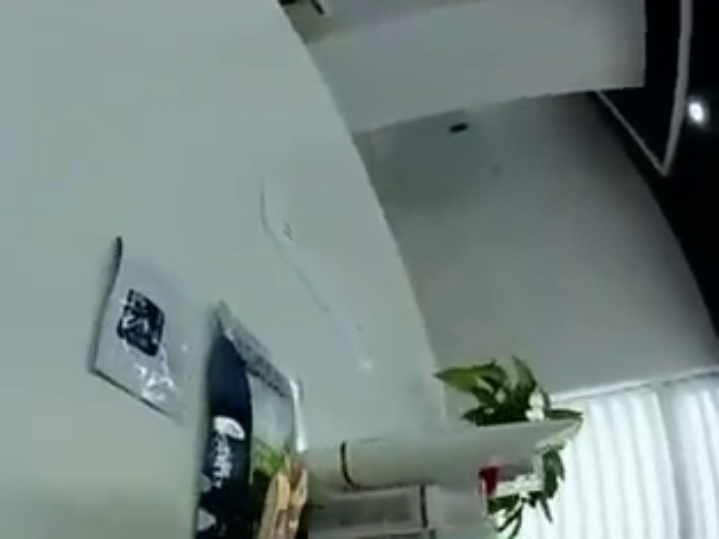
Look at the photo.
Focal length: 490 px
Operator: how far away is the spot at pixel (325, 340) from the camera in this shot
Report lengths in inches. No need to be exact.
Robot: 17 inches
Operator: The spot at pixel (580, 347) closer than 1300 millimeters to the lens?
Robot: no
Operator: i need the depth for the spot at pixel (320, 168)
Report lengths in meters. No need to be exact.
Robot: 0.61 meters
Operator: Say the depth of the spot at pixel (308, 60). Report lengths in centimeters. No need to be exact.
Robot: 81 centimeters
